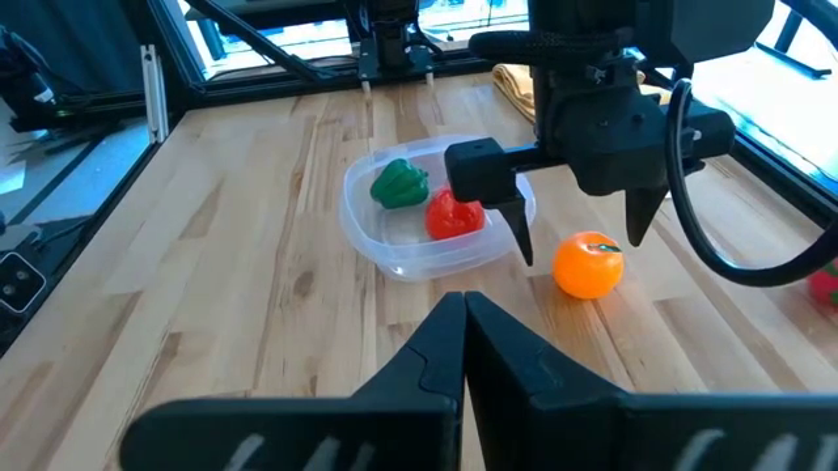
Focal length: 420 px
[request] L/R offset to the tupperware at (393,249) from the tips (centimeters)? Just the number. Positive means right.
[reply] -3.7
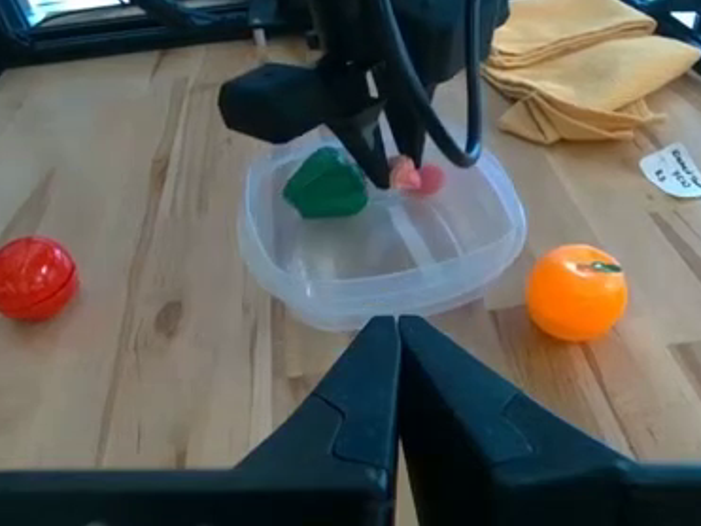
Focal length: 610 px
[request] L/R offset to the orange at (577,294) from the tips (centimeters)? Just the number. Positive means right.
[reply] +11.6
